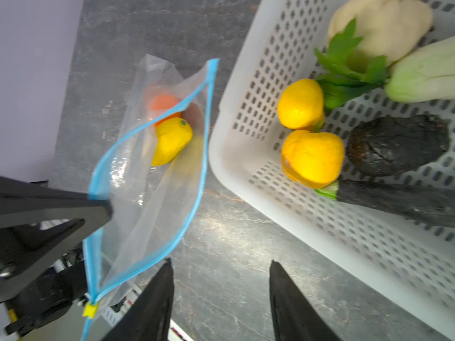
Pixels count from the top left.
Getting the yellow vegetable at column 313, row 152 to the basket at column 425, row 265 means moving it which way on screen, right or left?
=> right
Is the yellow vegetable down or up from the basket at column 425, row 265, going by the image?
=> up
